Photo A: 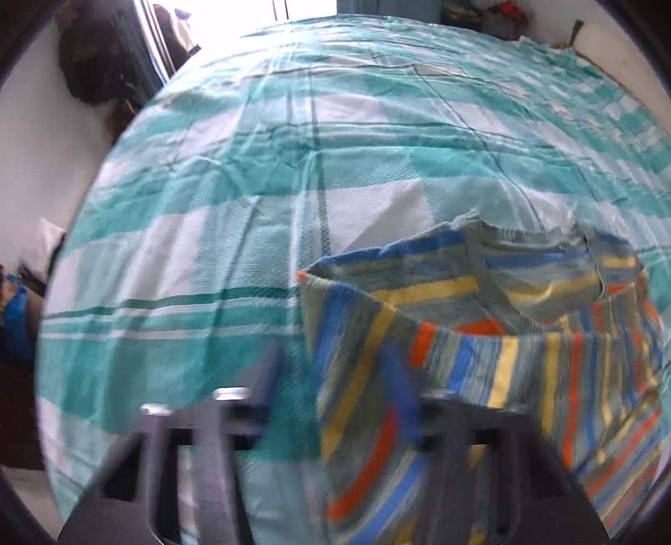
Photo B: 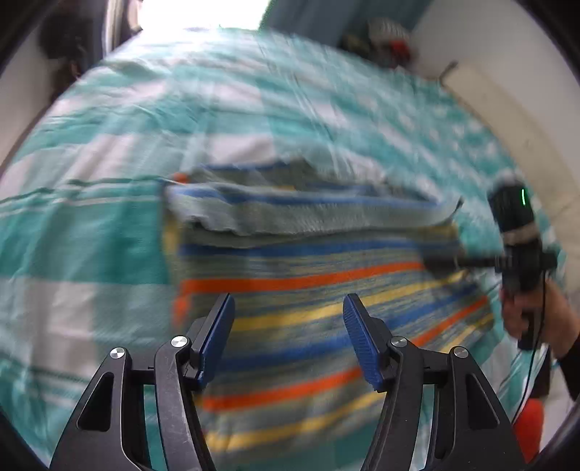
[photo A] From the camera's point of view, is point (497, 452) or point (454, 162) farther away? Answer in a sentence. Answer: As for point (454, 162) and point (497, 452), the farther away is point (454, 162).
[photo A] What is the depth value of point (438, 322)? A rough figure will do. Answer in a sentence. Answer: Relative to the camera, point (438, 322) sits at a depth of 13 centimeters.
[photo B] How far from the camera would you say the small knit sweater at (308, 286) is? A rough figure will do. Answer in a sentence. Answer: Relative to the camera, the small knit sweater at (308, 286) sits at a depth of 16 centimeters.
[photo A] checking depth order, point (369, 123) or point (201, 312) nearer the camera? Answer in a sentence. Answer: Between point (369, 123) and point (201, 312), the one closer to the camera is point (201, 312).
